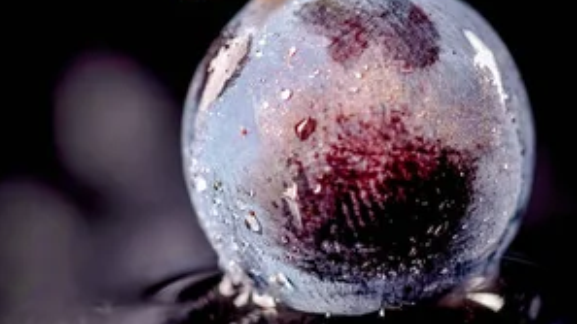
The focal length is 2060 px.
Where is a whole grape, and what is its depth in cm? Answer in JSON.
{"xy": [358, 142], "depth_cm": 9.3}
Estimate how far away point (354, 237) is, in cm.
9.4
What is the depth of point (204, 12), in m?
0.132
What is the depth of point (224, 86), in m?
0.096
